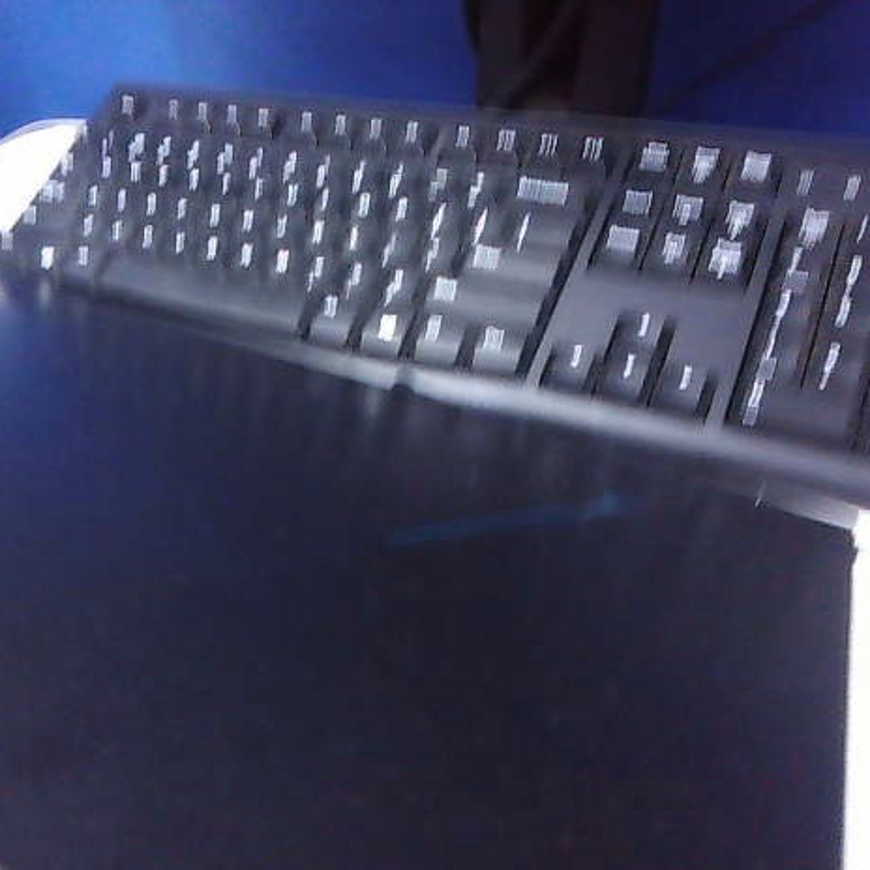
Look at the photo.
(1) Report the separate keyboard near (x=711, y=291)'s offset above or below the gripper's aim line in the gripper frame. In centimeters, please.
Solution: Down 3.5 centimeters
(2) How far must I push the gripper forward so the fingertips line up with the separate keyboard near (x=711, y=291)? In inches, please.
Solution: Approximately 9.5 inches
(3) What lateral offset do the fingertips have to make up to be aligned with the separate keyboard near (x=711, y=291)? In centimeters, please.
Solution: Right 14.0 centimeters
